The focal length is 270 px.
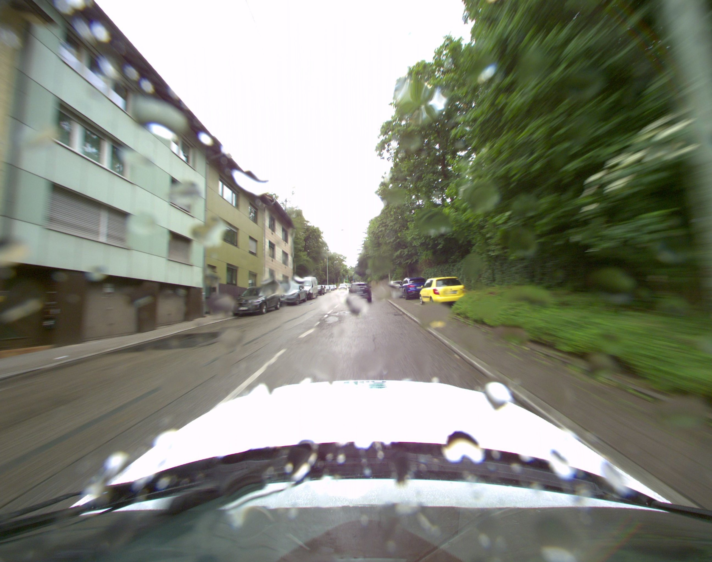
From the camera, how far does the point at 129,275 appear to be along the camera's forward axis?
10079mm

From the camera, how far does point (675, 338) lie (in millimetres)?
3223

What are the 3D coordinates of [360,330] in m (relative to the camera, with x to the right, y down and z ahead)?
(-0.02, 1.56, 8.27)

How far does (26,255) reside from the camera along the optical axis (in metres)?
7.02

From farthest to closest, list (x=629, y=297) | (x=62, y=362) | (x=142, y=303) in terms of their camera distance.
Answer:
(x=142, y=303), (x=62, y=362), (x=629, y=297)

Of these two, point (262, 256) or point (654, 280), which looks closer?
point (654, 280)

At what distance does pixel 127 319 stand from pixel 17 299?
3.36 meters

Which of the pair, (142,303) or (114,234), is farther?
(142,303)

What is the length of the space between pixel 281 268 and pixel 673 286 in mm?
28420

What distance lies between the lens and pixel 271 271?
2626 centimetres

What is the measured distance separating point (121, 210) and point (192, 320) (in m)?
5.89

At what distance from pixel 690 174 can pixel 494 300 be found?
206 inches

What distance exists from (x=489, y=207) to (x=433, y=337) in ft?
14.1

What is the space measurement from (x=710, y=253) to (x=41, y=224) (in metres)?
13.3

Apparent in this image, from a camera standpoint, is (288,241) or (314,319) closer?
(314,319)

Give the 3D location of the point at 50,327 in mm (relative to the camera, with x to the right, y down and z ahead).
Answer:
(-9025, 1375, 7751)

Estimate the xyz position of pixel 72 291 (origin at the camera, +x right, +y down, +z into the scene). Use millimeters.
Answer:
(-8838, 349, 8153)

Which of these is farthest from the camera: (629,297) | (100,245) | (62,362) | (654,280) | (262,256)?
(262,256)

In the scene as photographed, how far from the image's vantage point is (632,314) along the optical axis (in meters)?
4.17

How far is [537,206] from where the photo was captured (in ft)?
16.7

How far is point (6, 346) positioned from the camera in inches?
269

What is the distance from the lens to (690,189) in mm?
2812

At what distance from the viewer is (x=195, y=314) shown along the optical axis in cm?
1408
